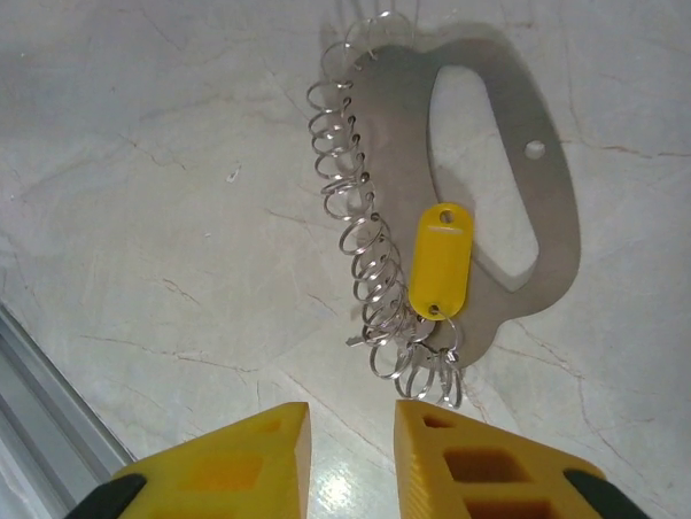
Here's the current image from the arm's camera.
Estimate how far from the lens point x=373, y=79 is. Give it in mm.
In this image, the depth of point x=373, y=79 is roughly 217mm.
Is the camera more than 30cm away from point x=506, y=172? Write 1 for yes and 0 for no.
0
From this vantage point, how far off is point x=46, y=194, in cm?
The distance between the lens and point x=46, y=194 is 32.4cm.
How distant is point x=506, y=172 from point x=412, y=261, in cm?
The 3D distance between point x=412, y=261 and point x=506, y=172 comes to 5.2cm.
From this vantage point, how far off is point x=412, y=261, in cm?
From the lens, point x=412, y=261 is about 19.2cm away.
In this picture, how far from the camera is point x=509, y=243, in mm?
Along the camera's viewing axis, point x=509, y=243 is 178mm out.
